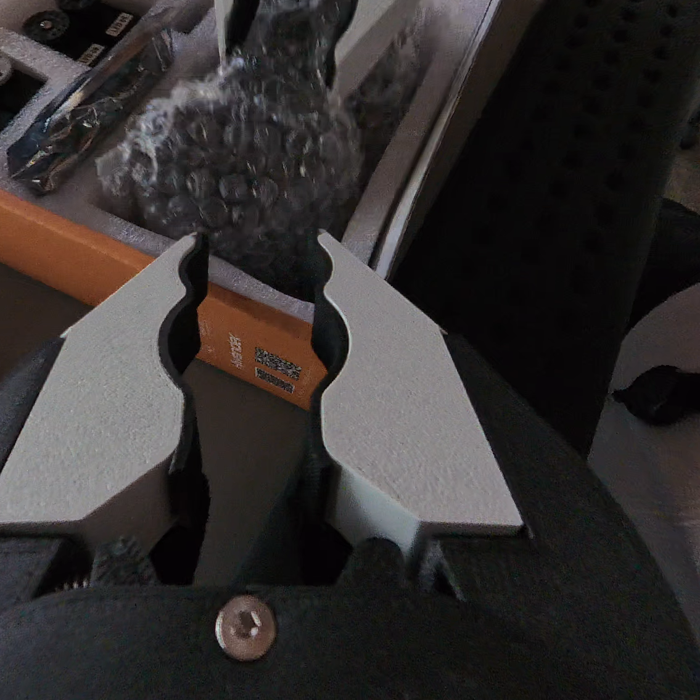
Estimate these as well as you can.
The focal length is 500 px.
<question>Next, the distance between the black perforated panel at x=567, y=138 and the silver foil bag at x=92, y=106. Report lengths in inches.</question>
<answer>approx. 9.3 inches</answer>
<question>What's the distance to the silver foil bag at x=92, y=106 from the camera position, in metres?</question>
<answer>approx. 0.163 metres</answer>
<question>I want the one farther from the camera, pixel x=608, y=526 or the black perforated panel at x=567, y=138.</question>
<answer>the black perforated panel at x=567, y=138</answer>
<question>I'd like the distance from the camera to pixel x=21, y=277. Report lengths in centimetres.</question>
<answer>approx. 21.2 centimetres</answer>
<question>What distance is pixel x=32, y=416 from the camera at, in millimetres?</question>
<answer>approx. 73 millimetres</answer>
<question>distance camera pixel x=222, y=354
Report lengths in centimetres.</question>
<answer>approx. 18.7 centimetres</answer>
